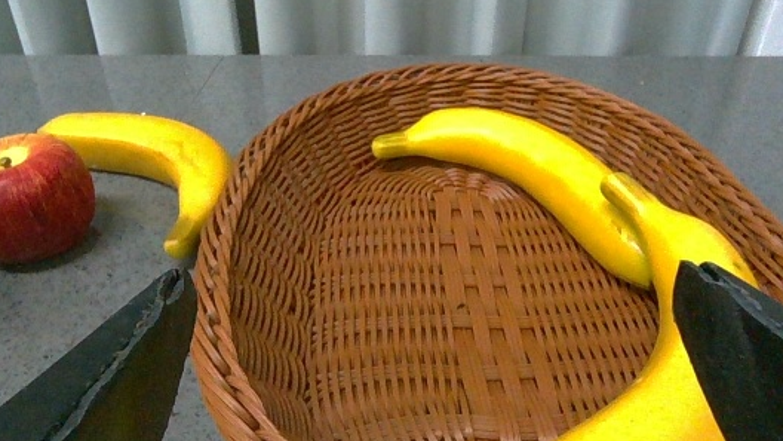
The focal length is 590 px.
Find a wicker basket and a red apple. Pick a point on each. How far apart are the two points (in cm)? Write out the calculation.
Wicker basket: pixel (405, 325), depth: about 28.9 cm
Red apple: pixel (20, 195), depth: about 31.4 cm
Offset across the image: about 21.4 cm
Depth offset = 31.4 - 28.9 = 2.5 cm
Straight-line distance = sqrt(offset across the image^2 + depth offset^2) = sqrt(21.4^2 + 2.5^2) = 21.5 cm
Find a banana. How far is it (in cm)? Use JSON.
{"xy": [165, 150], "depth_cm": 38.9}
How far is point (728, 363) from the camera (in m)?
0.084
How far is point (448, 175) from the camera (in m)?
0.397
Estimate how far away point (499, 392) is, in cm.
25.6
